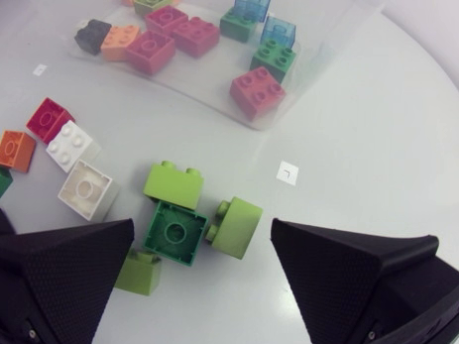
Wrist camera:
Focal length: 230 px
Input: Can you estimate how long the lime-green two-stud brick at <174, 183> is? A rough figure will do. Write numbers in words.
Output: three centimetres
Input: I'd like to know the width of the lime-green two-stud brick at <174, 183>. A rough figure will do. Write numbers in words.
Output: two centimetres
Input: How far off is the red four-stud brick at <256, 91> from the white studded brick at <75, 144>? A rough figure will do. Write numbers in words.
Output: thirteen centimetres
